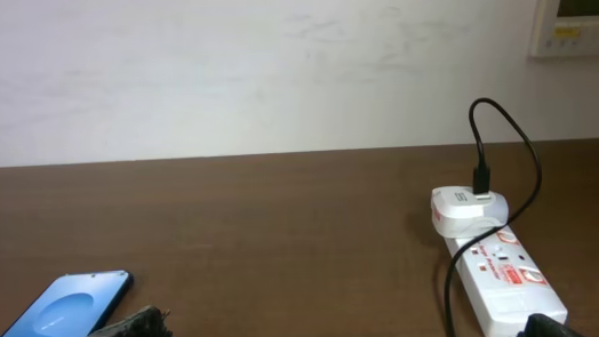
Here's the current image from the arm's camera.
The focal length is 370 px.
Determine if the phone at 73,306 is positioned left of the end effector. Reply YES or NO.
YES
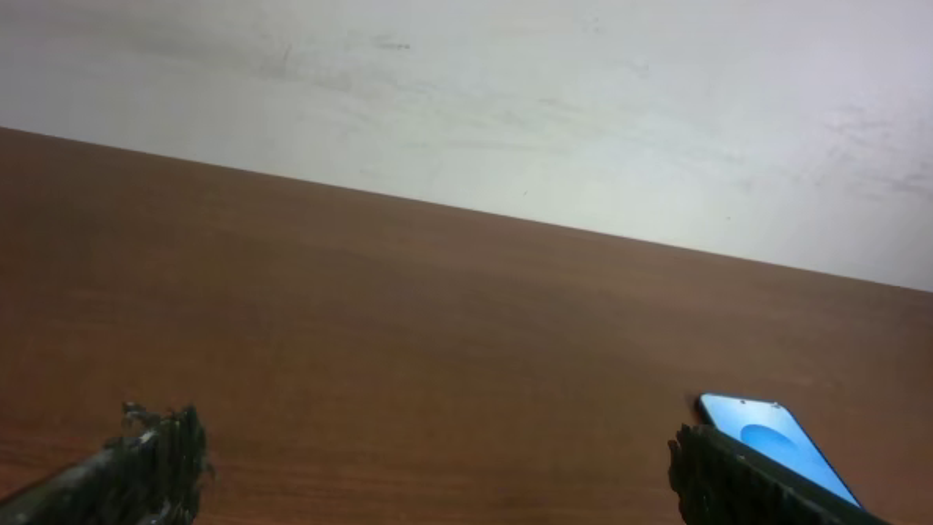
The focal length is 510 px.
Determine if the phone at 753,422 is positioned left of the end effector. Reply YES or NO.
NO
